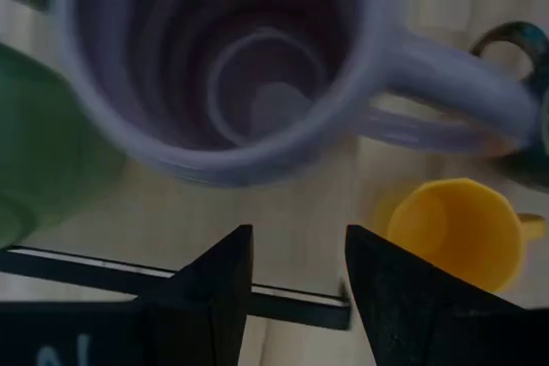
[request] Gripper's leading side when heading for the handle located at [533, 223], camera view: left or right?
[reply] right
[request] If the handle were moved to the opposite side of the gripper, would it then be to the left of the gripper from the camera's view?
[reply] yes
